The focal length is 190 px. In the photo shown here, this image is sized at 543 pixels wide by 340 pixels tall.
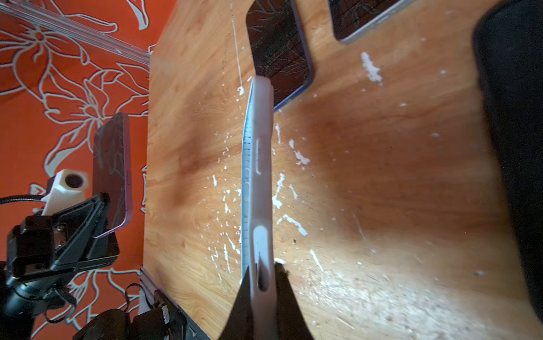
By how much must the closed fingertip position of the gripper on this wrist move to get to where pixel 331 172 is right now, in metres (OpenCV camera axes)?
(0.059, -0.044, 0.073)

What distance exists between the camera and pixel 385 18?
14.2 centimetres

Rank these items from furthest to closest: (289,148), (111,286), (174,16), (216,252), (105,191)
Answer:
1. (111,286)
2. (174,16)
3. (216,252)
4. (105,191)
5. (289,148)

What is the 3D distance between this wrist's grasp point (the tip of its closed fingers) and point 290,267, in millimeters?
114

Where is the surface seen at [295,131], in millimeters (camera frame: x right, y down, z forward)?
(32, -32, 200)

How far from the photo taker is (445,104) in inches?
4.59

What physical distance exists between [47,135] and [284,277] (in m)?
0.81

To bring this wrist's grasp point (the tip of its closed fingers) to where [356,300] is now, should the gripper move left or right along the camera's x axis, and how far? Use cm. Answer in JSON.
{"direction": "right", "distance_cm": 7.1}

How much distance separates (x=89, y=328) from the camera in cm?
34.6

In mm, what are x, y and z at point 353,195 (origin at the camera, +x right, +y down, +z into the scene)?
(71, 24, 153)

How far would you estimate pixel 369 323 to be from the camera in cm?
13.9

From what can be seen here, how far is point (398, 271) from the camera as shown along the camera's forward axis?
0.422 feet

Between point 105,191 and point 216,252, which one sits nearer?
point 105,191

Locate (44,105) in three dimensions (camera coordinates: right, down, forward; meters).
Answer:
(-0.652, -0.163, 0.560)

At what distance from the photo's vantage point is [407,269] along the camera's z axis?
125mm

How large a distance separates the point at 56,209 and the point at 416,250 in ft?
1.39

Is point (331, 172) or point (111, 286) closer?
point (331, 172)

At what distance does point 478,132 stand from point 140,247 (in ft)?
2.79

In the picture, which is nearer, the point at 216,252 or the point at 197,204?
the point at 216,252

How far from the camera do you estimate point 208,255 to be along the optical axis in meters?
0.32

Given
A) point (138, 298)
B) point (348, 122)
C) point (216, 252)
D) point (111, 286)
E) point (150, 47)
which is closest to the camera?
point (348, 122)

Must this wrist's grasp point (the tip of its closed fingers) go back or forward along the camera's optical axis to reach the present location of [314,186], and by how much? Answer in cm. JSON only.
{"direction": "forward", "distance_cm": 8.5}

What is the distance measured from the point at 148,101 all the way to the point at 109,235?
25.45 inches

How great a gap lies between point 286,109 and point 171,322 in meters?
0.47

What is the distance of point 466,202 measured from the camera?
4.24 inches

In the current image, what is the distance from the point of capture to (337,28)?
164 mm

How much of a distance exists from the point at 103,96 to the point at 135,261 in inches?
21.58
